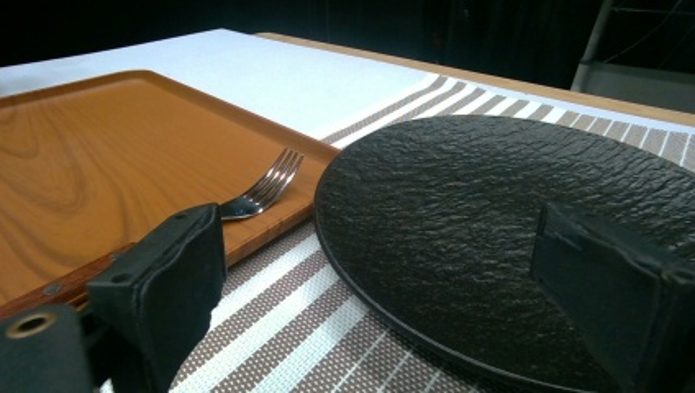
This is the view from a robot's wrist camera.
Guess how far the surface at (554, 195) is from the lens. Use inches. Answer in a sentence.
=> The surface at (554, 195) lies at roughly 8 inches from the camera.
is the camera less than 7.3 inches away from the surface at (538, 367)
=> Yep.
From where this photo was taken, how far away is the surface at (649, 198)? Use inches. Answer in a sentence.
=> The surface at (649, 198) appears at a camera distance of 7 inches.
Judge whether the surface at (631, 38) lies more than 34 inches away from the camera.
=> Yep.
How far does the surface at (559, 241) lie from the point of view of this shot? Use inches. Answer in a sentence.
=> Looking through the camera, the surface at (559, 241) is about 3 inches away.
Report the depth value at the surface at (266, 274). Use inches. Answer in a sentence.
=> The surface at (266, 274) is at a depth of 7 inches.
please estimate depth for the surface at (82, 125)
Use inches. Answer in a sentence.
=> The depth of the surface at (82, 125) is 13 inches.
